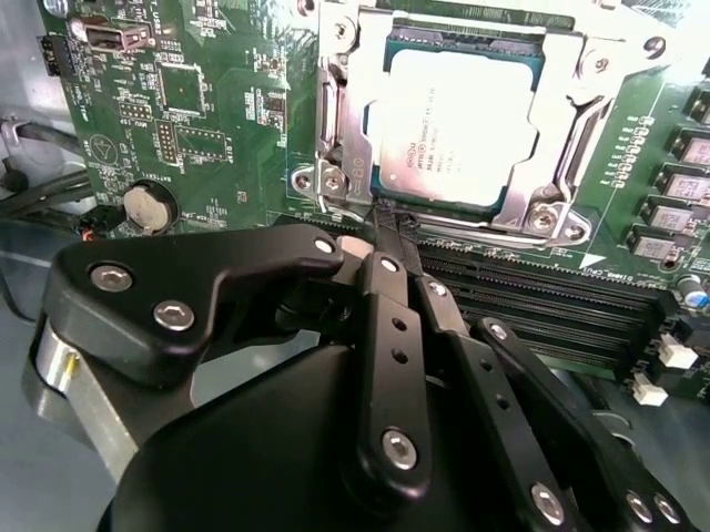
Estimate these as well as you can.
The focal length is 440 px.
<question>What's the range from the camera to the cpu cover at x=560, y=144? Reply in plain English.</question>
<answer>The distance between the lens and the cpu cover at x=560, y=144 is 0.126 m.</answer>
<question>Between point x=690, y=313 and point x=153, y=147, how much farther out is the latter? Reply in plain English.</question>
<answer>Compared with point x=690, y=313, point x=153, y=147 is farther from the lens by 0.027 m.</answer>
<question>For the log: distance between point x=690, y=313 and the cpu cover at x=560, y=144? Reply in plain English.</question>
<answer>The distance of point x=690, y=313 from the cpu cover at x=560, y=144 is about 0.072 m.</answer>
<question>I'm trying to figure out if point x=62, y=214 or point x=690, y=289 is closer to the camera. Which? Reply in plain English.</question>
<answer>Looking at point x=62, y=214 and point x=690, y=289, what sits nearer the lens is point x=690, y=289.</answer>
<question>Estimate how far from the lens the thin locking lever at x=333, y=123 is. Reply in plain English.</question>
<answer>Measured from the camera, the thin locking lever at x=333, y=123 is 0.139 m away.</answer>
